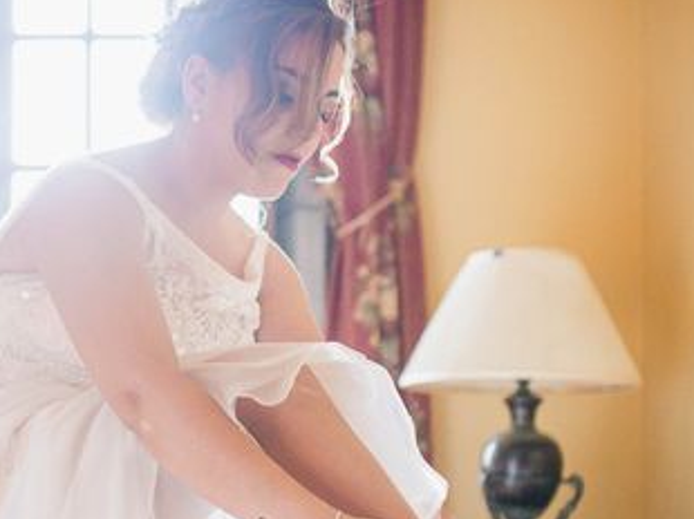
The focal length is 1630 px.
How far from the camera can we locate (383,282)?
3483 mm

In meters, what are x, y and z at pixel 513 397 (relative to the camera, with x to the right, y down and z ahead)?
(0.33, 0.27, 3.22)

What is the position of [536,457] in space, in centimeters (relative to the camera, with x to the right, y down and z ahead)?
(37, 38, 316)

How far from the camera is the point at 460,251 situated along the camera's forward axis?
3.61 meters

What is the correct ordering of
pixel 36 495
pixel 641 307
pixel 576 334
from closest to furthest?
pixel 36 495 → pixel 576 334 → pixel 641 307

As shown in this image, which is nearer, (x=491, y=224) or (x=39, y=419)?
(x=39, y=419)

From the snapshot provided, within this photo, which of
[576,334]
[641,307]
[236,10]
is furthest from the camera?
[641,307]

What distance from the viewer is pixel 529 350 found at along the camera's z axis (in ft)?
9.97

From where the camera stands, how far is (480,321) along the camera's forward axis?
3.08 m

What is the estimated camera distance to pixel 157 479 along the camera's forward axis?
1.61 meters

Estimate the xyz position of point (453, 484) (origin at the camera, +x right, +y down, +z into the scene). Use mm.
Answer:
(233, 493, 3560)

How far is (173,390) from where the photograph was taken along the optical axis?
1.54 m

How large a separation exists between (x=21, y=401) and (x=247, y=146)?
1.27 ft

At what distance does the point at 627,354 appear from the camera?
3.29 meters

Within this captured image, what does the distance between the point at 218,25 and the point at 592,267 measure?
1.93m

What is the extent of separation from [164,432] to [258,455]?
0.32 ft

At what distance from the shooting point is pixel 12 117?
4005mm

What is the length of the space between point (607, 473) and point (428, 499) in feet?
6.13

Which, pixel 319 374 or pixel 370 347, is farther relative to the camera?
pixel 370 347

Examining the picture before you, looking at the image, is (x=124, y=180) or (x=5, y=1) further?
(x=5, y=1)

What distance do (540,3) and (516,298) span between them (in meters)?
0.90

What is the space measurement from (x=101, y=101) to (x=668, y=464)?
1.62 m

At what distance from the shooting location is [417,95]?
360cm
